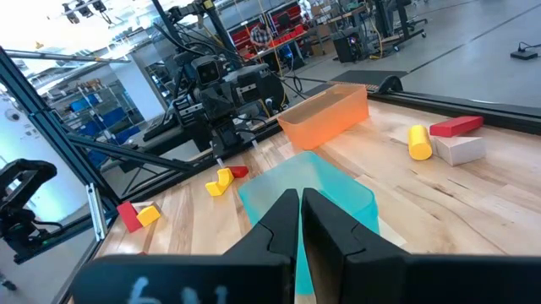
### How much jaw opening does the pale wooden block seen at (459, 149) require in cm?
3.6 centimeters or so.

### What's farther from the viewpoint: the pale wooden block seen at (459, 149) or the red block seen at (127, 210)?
The red block is deeper.

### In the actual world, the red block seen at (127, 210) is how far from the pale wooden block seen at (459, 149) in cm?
Close to 63.1 centimeters.

